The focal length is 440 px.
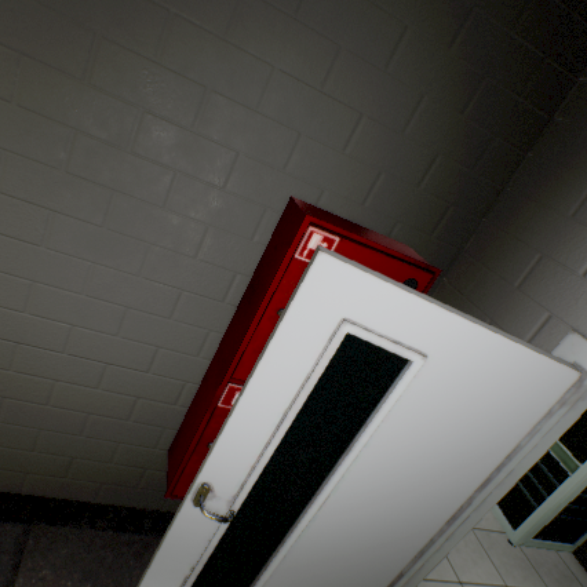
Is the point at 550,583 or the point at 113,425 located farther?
the point at 550,583

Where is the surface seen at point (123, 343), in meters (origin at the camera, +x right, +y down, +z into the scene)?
(-0.82, 0.24, 2.05)

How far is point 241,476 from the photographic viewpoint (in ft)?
5.61

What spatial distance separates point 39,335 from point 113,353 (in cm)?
33

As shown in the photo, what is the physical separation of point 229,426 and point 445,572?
2755 millimetres

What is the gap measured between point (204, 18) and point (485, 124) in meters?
1.23

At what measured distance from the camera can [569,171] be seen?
1855 millimetres

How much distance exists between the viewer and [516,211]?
6.66 ft

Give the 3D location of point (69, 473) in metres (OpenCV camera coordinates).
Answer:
(-1.25, 1.00, 2.36)

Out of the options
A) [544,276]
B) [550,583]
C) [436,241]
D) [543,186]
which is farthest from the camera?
[550,583]

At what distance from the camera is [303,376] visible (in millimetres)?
1531

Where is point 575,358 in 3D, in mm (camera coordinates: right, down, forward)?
(963, 227, 1579)

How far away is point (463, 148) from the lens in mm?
1984

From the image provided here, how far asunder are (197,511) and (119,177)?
4.56 feet

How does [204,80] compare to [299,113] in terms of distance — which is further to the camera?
[299,113]

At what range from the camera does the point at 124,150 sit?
5.42 ft

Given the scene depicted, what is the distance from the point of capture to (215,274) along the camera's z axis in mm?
1992

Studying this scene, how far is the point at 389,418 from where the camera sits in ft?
5.24

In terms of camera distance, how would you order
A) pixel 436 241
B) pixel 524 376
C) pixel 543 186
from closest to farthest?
pixel 524 376 < pixel 543 186 < pixel 436 241

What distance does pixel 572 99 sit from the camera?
6.40 ft

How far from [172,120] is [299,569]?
1939 millimetres

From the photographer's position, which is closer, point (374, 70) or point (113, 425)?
point (374, 70)

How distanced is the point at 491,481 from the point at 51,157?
2.10 metres
